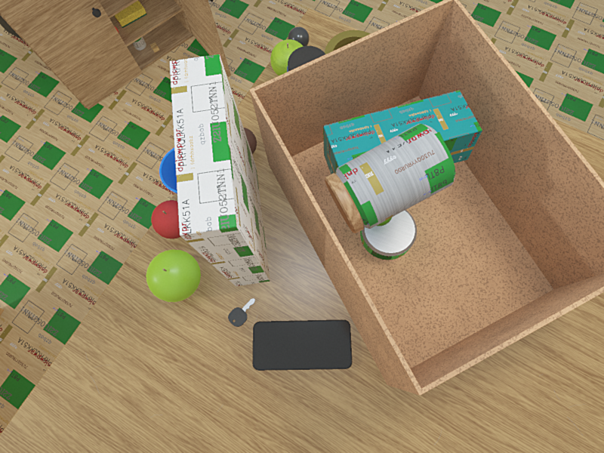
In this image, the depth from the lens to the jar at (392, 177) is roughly 492 millimetres.
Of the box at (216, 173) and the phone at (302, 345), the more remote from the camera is the phone.
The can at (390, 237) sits 669 millimetres from the camera.
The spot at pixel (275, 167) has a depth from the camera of 679 millimetres.
